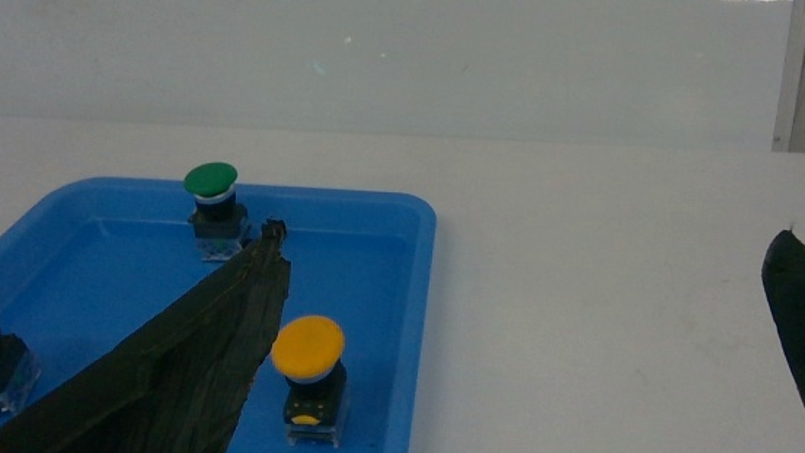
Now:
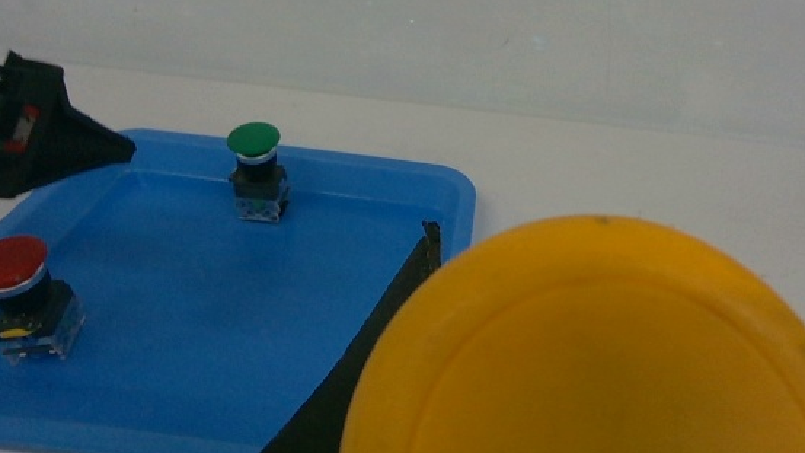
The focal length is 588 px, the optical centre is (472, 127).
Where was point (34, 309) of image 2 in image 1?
out of view
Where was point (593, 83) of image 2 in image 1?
[553, 102]
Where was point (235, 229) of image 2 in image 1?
[197, 271]
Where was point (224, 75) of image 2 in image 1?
[189, 118]
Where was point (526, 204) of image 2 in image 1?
[489, 226]
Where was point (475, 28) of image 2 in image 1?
[434, 56]
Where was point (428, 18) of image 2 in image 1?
[387, 49]
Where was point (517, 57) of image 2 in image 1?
[477, 82]
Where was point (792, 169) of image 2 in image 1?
[753, 173]
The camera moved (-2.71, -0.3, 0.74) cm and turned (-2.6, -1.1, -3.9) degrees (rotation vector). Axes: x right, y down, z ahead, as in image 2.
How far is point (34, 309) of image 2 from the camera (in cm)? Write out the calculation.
Match in image 1: out of view, so can't triangulate
Depth ≈ 33.5 cm
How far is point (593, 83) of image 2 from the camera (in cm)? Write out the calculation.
Match in image 1: (553, 102)
Lens distortion: small
With the camera's turn undone = (553, 102) rotated by (2.6, 1.1, 3.9) degrees = (567, 81)
Parallax in x = 567 - 593 = -26 px
Pixels from centre = 567 - 472 = 95 px
Depth = (focal length × move right - pixels from centre × move ahead) / parallax = (588 × (-2.71) - 95 × 0.74) / (-26) = (-1593.48 - 70.3) / (-26) = -1663.78 / (-26) = 64.0 cm
